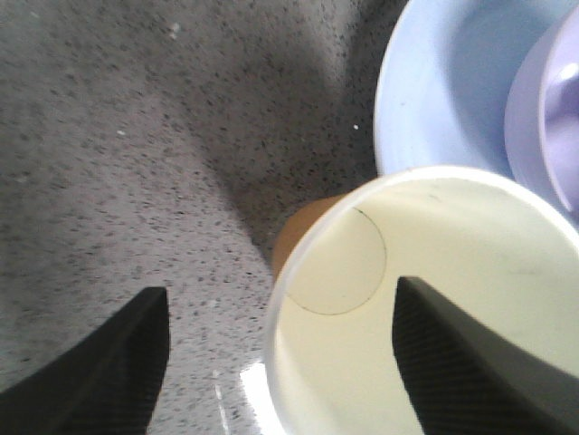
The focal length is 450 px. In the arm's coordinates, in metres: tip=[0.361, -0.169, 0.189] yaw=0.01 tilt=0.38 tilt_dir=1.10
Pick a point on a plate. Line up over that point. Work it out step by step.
Plate: at (457, 52)
Going straight down, the gripper lands at: (281, 310)
Error right in the picture: about 0.114 m
Error up in the picture: about 0.102 m
Picture right, in the arm's axes = (cos(yaw), sin(yaw)) = (cos(0.01), sin(0.01)) = (1.000, 0.010)
Picture up, in the arm's axes = (-sin(yaw), cos(yaw)) = (-0.010, 1.000)
Move = error right * picture right + error up * picture up = 0.114 * (1.000, 0.010) + 0.102 * (-0.010, 1.000) = (0.113, 0.103) m
Goal = tip + move = (0.361, -0.169) + (0.113, 0.103) = (0.474, -0.066) m
Length of the move = sqrt(0.113^2 + 0.103^2) = 0.153 m
Lined up before the move (within 0.02 m)? 0.153 >= 0.02, so no
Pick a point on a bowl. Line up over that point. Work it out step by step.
Bowl: at (541, 113)
Going straight down, the gripper lands at: (281, 310)
Error right in the picture: about 0.123 m
Error up in the picture: about 0.064 m
Picture right, in the arm's axes = (cos(yaw), sin(yaw)) = (cos(0.01), sin(0.01)) = (1.000, 0.010)
Picture up, in the arm's axes = (-sin(yaw), cos(yaw)) = (-0.010, 1.000)
Move = error right * picture right + error up * picture up = 0.123 * (1.000, 0.010) + 0.064 * (-0.010, 1.000) = (0.122, 0.065) m
Goal = tip + move = (0.361, -0.169) + (0.122, 0.065) = (0.483, -0.104) m
Length of the move = sqrt(0.122^2 + 0.065^2) = 0.138 m
Lined up before the move (within 0.02 m)? 0.138 >= 0.02, so no
